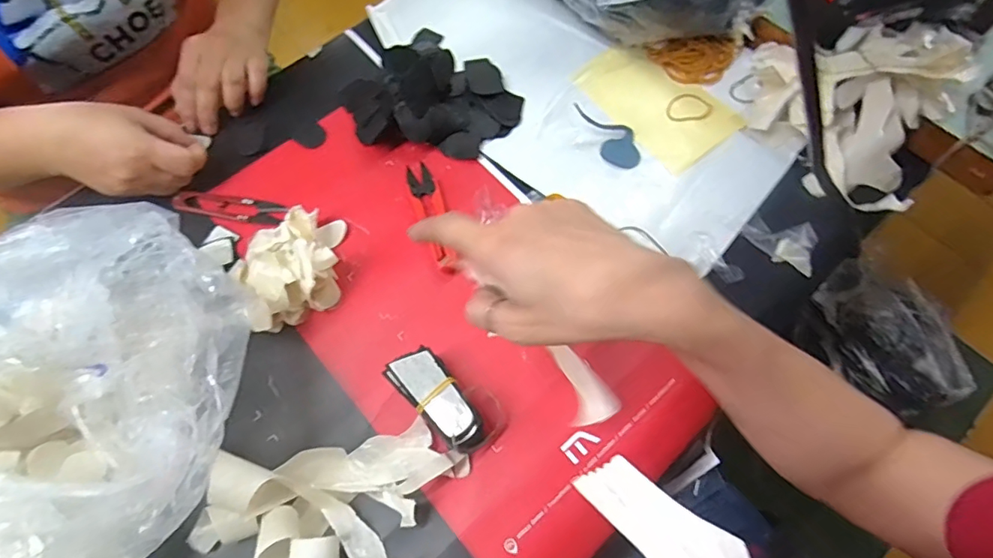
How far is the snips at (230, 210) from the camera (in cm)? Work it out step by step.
Edges: (172, 199), (284, 216)
Real size ≈ 10.4 cm
Size in pixels = √((284 − 172)² + (216 − 199)²) = 113 px
Focal length ≈ 510 px
Distance = focal length × real size ÷ size in pixels = 510 × 10.4 ÷ 113 = 46.9 cm
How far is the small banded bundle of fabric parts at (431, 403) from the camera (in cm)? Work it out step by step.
Edges: (401, 355), (480, 444)
Real size ≈ 8.9 cm
Size in pixels = √((480 − 401)² + (444 − 355)²) = 119 px
Distance = focal length × real size ÷ size in pixels = 510 × 8.9 ÷ 119 = 38.1 cm
